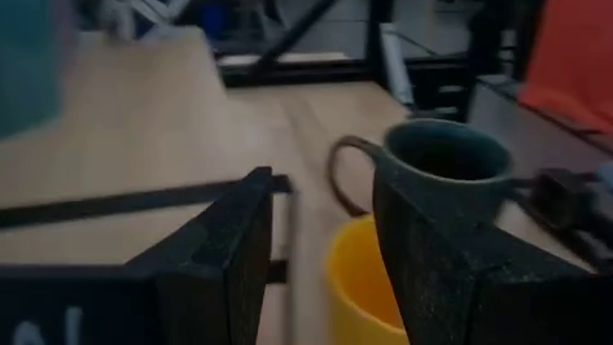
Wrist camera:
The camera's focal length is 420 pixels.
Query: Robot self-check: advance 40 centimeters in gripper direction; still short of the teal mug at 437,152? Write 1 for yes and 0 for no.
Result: 0
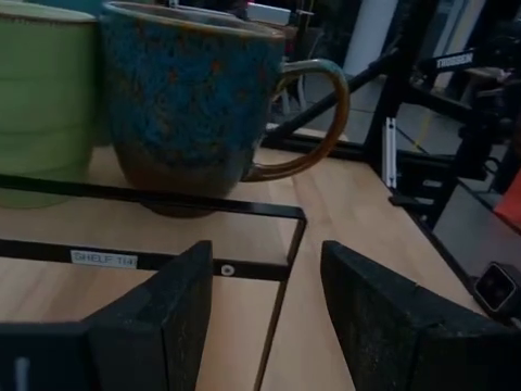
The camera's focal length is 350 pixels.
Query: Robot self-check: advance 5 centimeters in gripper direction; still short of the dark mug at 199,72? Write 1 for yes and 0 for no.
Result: 1
